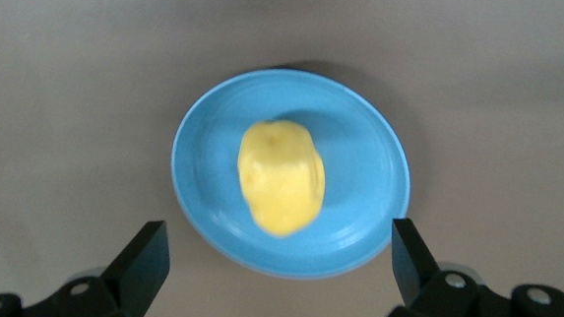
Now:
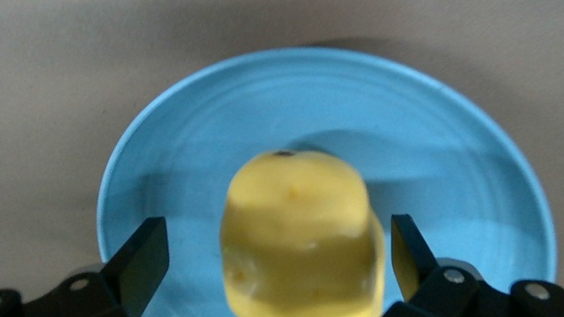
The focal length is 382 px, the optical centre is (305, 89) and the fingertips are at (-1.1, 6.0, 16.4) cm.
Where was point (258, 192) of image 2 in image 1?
[256, 140]
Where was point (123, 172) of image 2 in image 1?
[186, 131]
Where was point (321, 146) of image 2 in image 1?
[291, 117]
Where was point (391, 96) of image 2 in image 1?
[325, 91]
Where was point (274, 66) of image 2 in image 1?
[264, 76]
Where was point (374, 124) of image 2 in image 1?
[318, 106]
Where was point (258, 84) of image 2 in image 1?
[256, 85]
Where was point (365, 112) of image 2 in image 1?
[313, 100]
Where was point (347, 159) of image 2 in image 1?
[302, 123]
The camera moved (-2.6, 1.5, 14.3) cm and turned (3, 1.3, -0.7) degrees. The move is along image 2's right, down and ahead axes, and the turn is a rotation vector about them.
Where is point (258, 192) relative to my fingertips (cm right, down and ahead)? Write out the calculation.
Same point in image 1: (256, 140)
Lens distortion: small
Corrected for the turn = (256, 140) rotated by (-3, -1.3, 0.7) degrees = (246, 160)
Parallax in y = 160 - 192 = -32 px
Pixels from centre = 160 - 89 = 71 px
Depth = (focal length · move down - pixels from centre · move ahead) / parallax = (382 · 1.5 - 71 · 14.3) / (-32) = (573 - 1015.3) / (-32) = -442.3 / (-32) = 13.8 cm
Right of the camera = (x - centre x) · depth / focal length = (258 - 305) · 13.8 / 382 = -1.7 cm
Down from the camera = (y - centre y) · depth / focal length = (192 - 89) · 13.8 / 382 = 3.7 cm
Offset = (right, down, depth) - fingertips = (-1.7, 3.7, 13.8) - (-1.1, 6.0, 16.4) = (-0.6, -2.3, -2.6) cm
Between the fingers? no
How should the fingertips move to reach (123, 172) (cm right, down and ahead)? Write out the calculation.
Same point in image 1: (186, 131)
Lens distortion: small
Corrected for the turn = (186, 131) rotated by (-3, -1.3, 0.7) degrees = (175, 150)
Parallax in x = 175 - 123 = 52 px
Pixels from centre = 175 - 305 = -130 px
Depth = (focal length · move right - pixels from centre · move ahead) / parallax = (382 · (-2.6) - (-130) · 14.3) / 52 = (-993.2 - (-1859)) / 52 = 865.8 / 52 = 16.6 cm
Right of the camera = (x - centre x) · depth / focal length = (123 - 305) · 16.6 / 382 = -7.9 cm
Down from the camera = (y - centre y) · depth / focal length = (172 - 89) · 16.6 / 382 = 3.6 cm
Offset = (right, down, depth) - fingertips = (-7.9, 3.6, 16.6) - (-1.1, 6.0, 16.4) = (-6.8, -2.4, 0.2) cm
Between the fingers? no
